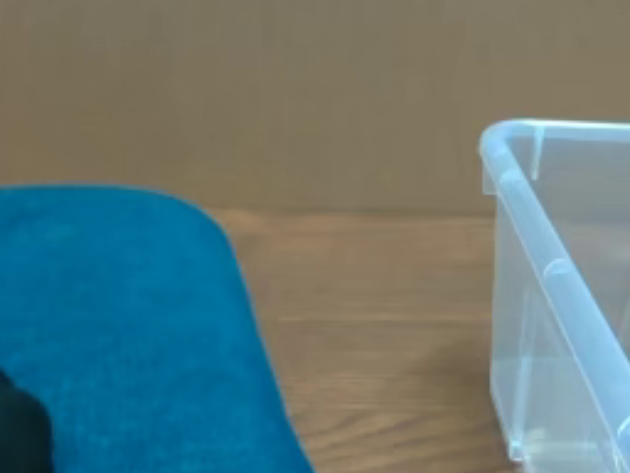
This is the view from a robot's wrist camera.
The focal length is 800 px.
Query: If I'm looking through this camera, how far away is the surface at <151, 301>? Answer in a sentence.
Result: Looking through the camera, the surface at <151, 301> is about 14.7 in away.
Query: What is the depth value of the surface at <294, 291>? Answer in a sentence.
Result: From where the picture was taken, the surface at <294, 291> is about 20.2 in away.
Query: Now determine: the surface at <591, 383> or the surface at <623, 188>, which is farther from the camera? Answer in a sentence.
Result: For the surface at <591, 383> versus the surface at <623, 188>, the deeper object is the surface at <623, 188>.
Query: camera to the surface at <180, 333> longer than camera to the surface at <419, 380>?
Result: No.
